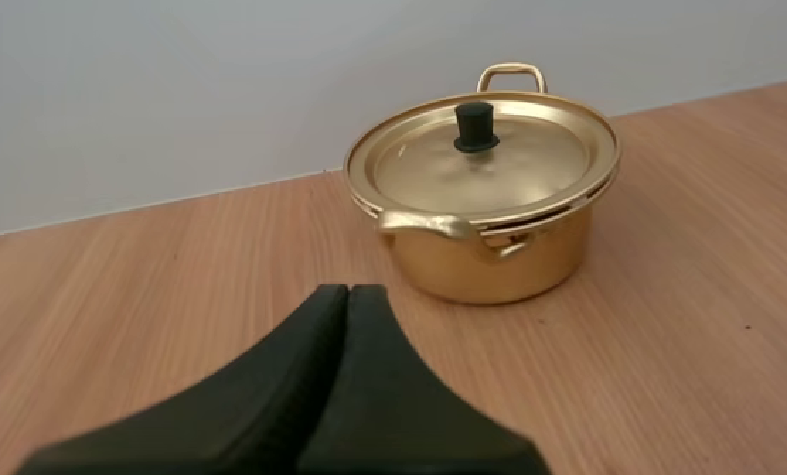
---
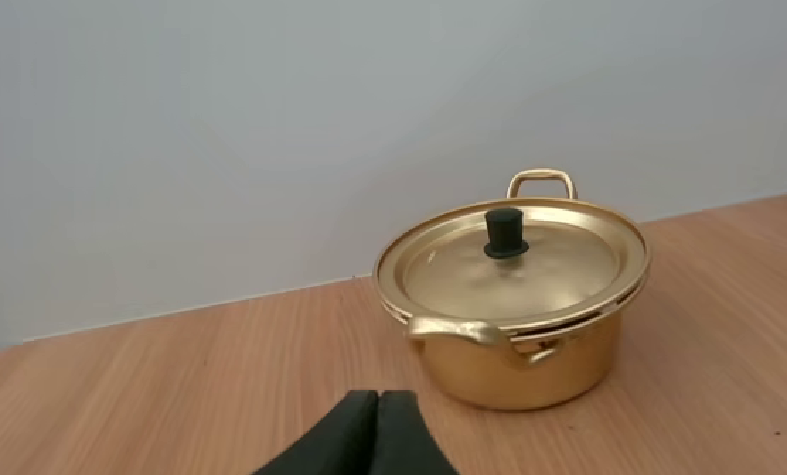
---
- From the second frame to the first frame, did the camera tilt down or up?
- Down.
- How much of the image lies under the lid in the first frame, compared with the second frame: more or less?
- More.
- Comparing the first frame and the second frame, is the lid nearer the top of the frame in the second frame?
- No.
